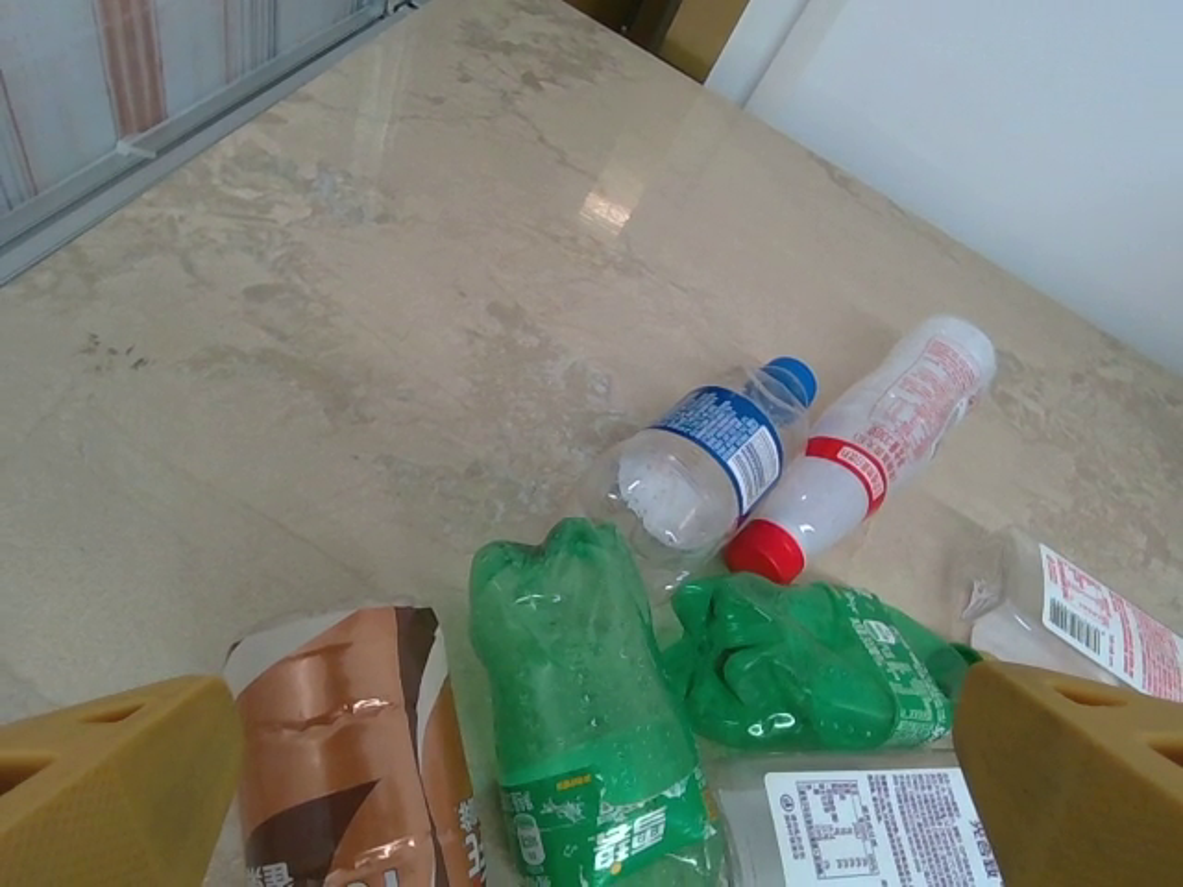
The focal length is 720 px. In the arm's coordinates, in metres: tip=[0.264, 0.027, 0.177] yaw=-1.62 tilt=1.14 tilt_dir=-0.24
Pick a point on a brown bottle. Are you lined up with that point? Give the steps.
Brown bottle: pixel (342, 740)
Where the gripper would land if lowered vertically: (419, 824)
Error right in the image: about -0.021 m
Error up in the image: about 0.017 m
Image right, in the arm's axes = (cos(yaw), sin(yaw)) = (cos(-1.62), sin(-1.62)) = (-0.049, -0.999)
Image up, in the arm's axes = (-sin(yaw), cos(yaw)) = (0.999, -0.049)
Move = error right * image right + error up * image up = -0.021 * (-0.049, -0.999) + 0.017 * (0.999, -0.049) = (0.018, 0.020) m
Target = tip + move = (0.264, 0.027) + (0.018, 0.020) = (0.282, 0.047) m
Length of the move = sqrt(0.018^2 + 0.020^2) = 0.027 m
Lined up (within 0.02 m)? 0.027 >= 0.02, so no
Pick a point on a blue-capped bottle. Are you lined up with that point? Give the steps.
Blue-capped bottle: pixel (703, 462)
Where the gripper would land if lowered vertically: (419, 824)
Error right in the image: about 0.088 m
Error up in the image: about 0.126 m
Image right, in the arm's axes = (cos(yaw), sin(yaw)) = (cos(-1.62), sin(-1.62)) = (-0.049, -0.999)
Image up, in the arm's axes = (-sin(yaw), cos(yaw)) = (0.999, -0.049)
Move = error right * image right + error up * image up = 0.088 * (-0.049, -0.999) + 0.126 * (0.999, -0.049) = (0.122, -0.094) m
Target = tip + move = (0.264, 0.027) + (0.122, -0.094) = (0.386, -0.067) m
Length of the move = sqrt(0.122^2 + (-0.094)^2) = 0.154 m
Lined up (within 0.02 m)? 0.154 >= 0.02, so no
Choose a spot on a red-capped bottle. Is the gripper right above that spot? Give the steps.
Red-capped bottle: pixel (869, 444)
Where the gripper would land if lowered vertically: (419, 824)
Error right in the image: about 0.184 m
Error up in the image: about 0.167 m
Image right, in the arm's axes = (cos(yaw), sin(yaw)) = (cos(-1.62), sin(-1.62)) = (-0.049, -0.999)
Image up, in the arm's axes = (-sin(yaw), cos(yaw)) = (0.999, -0.049)
Move = error right * image right + error up * image up = 0.184 * (-0.049, -0.999) + 0.167 * (0.999, -0.049) = (0.158, -0.192) m
Target = tip + move = (0.264, 0.027) + (0.158, -0.192) = (0.422, -0.165) m
Length of the move = sqrt(0.158^2 + (-0.192)^2) = 0.249 m
Lined up (within 0.02 m)? 0.249 >= 0.02, so no
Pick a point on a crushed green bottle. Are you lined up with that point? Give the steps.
Crushed green bottle: pixel (814, 666)
Where the gripper would land if lowered vertically: (419, 824)
Error right in the image: about 0.131 m
Error up in the image: about 0.059 m
Image right, in the arm's axes = (cos(yaw), sin(yaw)) = (cos(-1.62), sin(-1.62)) = (-0.049, -0.999)
Image up, in the arm's axes = (-sin(yaw), cos(yaw)) = (0.999, -0.049)
Move = error right * image right + error up * image up = 0.131 * (-0.049, -0.999) + 0.059 * (0.999, -0.049) = (0.053, -0.134) m
Target = tip + move = (0.264, 0.027) + (0.053, -0.134) = (0.317, -0.107) m
Length of the move = sqrt(0.053^2 + (-0.134)^2) = 0.144 m
Lined up (within 0.02 m)? 0.144 >= 0.02, so no
